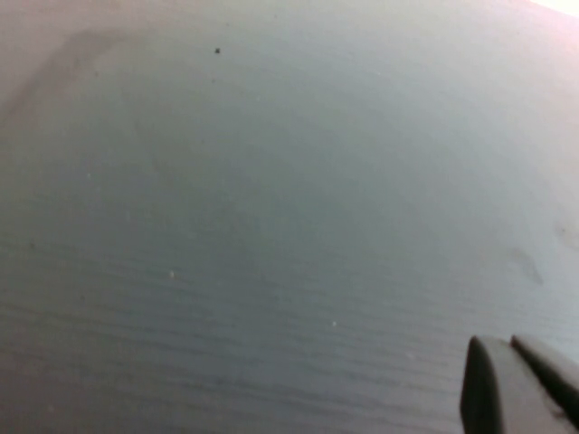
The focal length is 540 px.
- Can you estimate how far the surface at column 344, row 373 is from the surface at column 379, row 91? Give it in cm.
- About 16.4 centimetres apart.
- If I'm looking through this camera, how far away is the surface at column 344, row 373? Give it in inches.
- Depth: 5.6 inches.
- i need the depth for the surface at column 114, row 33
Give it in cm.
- Approximately 23.3 centimetres.
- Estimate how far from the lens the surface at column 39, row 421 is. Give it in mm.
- Close to 111 millimetres.
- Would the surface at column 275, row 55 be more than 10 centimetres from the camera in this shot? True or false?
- True
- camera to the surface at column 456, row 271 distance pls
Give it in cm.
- Close to 18.5 centimetres.
